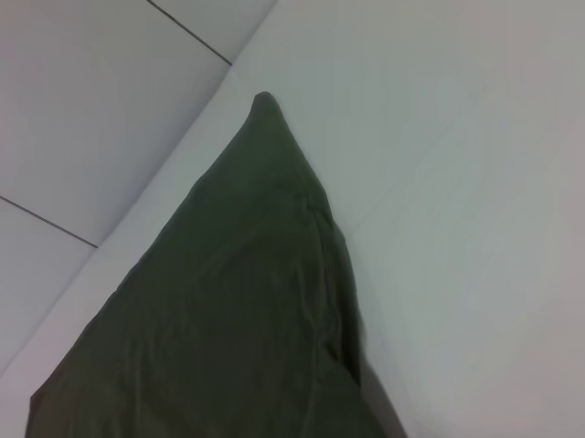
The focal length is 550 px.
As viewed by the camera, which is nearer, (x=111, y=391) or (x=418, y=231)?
(x=418, y=231)

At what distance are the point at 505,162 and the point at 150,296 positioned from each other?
1.408 ft

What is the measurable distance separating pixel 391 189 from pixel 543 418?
171mm

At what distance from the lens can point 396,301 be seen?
280 millimetres

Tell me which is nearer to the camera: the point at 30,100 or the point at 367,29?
the point at 367,29

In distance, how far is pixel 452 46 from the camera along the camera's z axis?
367 millimetres

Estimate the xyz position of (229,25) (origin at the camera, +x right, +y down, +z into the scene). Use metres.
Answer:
(-0.102, -0.294, 0.837)

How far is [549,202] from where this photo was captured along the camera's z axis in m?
0.236

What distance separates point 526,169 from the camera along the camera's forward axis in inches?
10.10

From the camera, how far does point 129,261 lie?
753 millimetres

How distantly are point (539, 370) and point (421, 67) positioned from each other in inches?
9.61

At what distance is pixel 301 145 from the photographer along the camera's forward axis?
48.7 cm

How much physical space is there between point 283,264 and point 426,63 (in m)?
0.170

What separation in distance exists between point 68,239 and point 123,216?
0.103 m

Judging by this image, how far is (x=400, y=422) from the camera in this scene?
0.239m

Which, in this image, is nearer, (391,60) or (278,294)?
(278,294)

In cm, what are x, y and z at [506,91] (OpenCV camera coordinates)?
(11.1, -6.9, 29.7)

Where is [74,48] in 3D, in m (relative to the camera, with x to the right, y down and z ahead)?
(-0.324, -0.249, 0.812)

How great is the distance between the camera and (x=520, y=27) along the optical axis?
1.043 ft

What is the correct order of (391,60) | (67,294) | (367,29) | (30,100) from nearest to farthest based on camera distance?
(391,60) < (367,29) < (30,100) < (67,294)

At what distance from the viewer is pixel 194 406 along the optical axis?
15.15 inches

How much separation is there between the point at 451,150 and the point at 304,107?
242 mm

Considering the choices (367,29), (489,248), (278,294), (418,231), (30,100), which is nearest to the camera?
(489,248)
